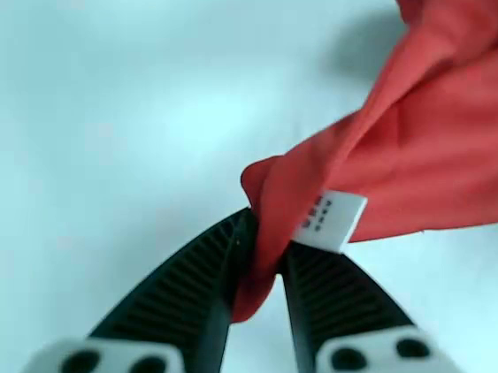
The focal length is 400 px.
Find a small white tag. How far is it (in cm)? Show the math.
Position in the image: (329, 221)
Opposite edges: (313, 210), (353, 231)
Size in the image = √((353 − 313)² + (231 − 210)²) = 45 px
Real size ≈ 1.4 cm
Depth = focal length × real size / size in the image = 400 × 1.4 / 45 = 12.4 cm
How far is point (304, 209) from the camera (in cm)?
12.1
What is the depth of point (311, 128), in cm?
25.8
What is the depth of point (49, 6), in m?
0.27
